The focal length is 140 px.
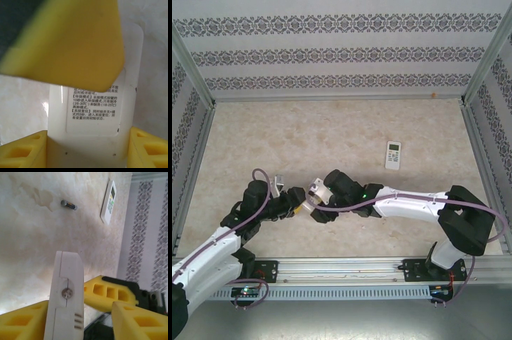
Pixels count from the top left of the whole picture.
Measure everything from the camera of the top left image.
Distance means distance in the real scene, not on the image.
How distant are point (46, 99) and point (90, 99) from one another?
0.461ft

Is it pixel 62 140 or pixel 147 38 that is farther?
pixel 147 38

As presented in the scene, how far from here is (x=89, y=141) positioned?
3.02 inches

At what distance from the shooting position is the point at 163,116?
16.4 centimetres

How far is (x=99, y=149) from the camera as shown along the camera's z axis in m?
0.077

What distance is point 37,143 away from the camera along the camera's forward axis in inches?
2.82

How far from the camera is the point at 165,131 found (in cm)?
15.9

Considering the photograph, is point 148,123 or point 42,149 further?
point 148,123

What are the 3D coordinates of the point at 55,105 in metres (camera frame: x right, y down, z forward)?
(-0.016, 0.012, 0.077)

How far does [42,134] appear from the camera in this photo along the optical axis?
0.081 meters

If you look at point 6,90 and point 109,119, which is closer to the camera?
point 109,119

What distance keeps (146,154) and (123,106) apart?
0.085 ft

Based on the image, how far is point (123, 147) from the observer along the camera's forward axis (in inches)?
2.64

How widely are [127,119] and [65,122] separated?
35 mm

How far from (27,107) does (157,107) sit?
0.180m

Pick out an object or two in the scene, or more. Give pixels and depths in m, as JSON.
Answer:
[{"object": "white remote", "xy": [92, 109], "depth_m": 0.076}]

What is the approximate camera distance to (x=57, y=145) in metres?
0.077

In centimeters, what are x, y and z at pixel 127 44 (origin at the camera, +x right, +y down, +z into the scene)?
(2.4, -2.2, 7.7)
